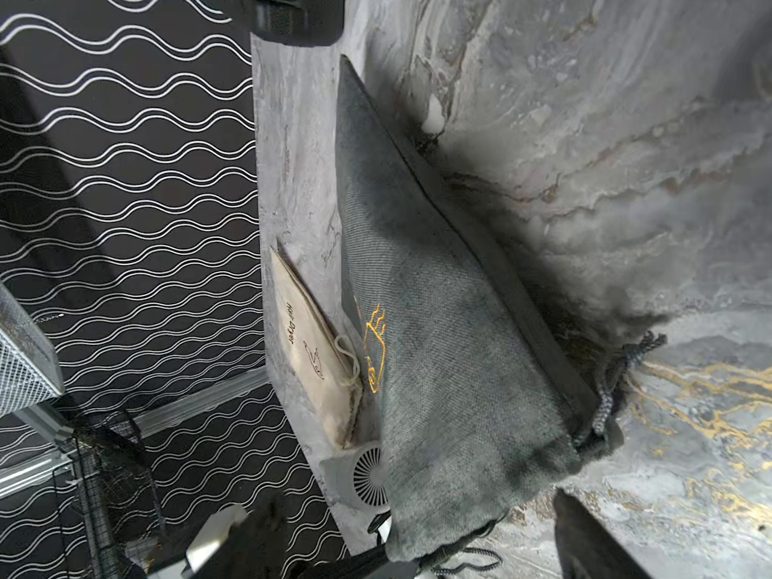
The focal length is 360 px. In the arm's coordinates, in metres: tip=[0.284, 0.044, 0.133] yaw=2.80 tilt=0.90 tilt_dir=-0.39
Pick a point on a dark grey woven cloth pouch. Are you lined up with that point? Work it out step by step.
Dark grey woven cloth pouch: pixel (484, 399)
Where the gripper would land if lowered straight down: (637, 359)
Gap right in the image ≈ -0.034 m
Gap up in the image ≈ -0.012 m
Image right, in the arm's axes = (cos(yaw), sin(yaw)) = (cos(2.80), sin(2.80)) = (-0.942, 0.335)
Image up, in the arm's axes = (-sin(yaw), cos(yaw)) = (-0.335, -0.942)
Move = gap right × image right + gap up × image up = -0.034 × (-0.942, 0.335) + (-0.012) × (-0.335, -0.942) = (0.036, 0.000) m
Goal = tip + move = (0.284, 0.044) + (0.036, 0.000) = (0.320, 0.044) m
Distance to move = √(0.036² + 0.000²) = 0.036 m
Lined up (within 0.02 m)? 0.036 ≥ 0.02, so no
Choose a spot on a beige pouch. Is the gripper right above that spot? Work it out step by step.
Beige pouch: pixel (336, 361)
Where the gripper would land if lowered straight down: (637, 359)
Gap right in the image ≈ -0.311 m
Gap up in the image ≈ -0.147 m
Image right, in the arm's axes = (cos(yaw), sin(yaw)) = (cos(2.80), sin(2.80)) = (-0.942, 0.335)
Image up, in the arm's axes = (-sin(yaw), cos(yaw)) = (-0.335, -0.942)
Move = gap right × image right + gap up × image up = -0.311 × (-0.942, 0.335) + (-0.147) × (-0.335, -0.942) = (0.342, 0.034) m
Goal = tip + move = (0.284, 0.044) + (0.342, 0.034) = (0.626, 0.078) m
Distance to move = √(0.342² + 0.034²) = 0.344 m
Lined up (within 0.02 m)? 0.344 ≥ 0.02, so no
